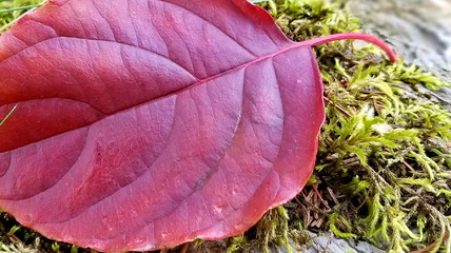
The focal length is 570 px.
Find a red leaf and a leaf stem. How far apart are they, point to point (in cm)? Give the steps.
Red leaf: at (145, 111), depth ~ 10.9 cm
Leaf stem: at (353, 37), depth ~ 11.9 cm
Difference across the image ~ 4.6 cm
Depth difference = 11.9 - 10.9 = 1.0 cm
Straight-line distance = sqrt(difference across the image**2 + depth difference**2) = sqrt(4.6**2 + 1.0**2) = 4.7 cm
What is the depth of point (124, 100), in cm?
10.9
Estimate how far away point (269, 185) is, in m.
0.104
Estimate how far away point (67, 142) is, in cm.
10.9
